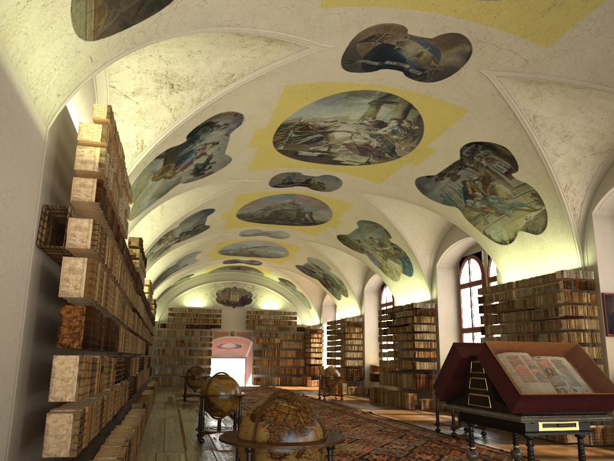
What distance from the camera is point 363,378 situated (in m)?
27.0

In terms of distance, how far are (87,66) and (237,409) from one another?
570 inches

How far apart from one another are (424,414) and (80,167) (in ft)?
47.7

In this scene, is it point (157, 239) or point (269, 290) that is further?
point (269, 290)

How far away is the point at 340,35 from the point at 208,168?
6024mm

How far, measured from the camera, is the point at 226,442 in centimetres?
504

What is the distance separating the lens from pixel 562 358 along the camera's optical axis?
19.6 ft

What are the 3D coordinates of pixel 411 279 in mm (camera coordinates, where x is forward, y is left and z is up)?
(21410, -4214, -1540)

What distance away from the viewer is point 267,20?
27.3ft

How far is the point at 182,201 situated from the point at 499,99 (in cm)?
1028

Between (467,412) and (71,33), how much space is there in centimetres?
605

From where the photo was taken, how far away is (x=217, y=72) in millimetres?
9738

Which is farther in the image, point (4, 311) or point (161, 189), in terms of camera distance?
point (161, 189)

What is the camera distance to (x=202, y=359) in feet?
111

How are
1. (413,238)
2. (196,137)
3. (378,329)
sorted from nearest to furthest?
(196,137) < (413,238) < (378,329)

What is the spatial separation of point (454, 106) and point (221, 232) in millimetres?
14061

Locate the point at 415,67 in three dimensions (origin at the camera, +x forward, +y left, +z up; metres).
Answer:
(10.69, -2.18, 3.49)

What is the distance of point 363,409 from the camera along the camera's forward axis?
1890 centimetres

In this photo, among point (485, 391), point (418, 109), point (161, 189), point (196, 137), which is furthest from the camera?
point (161, 189)

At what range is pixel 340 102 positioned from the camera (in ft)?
39.9

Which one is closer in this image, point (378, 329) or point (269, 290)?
point (378, 329)

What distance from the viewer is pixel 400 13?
9.00m

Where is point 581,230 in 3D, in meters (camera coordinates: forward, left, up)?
(13.02, -6.73, 0.27)
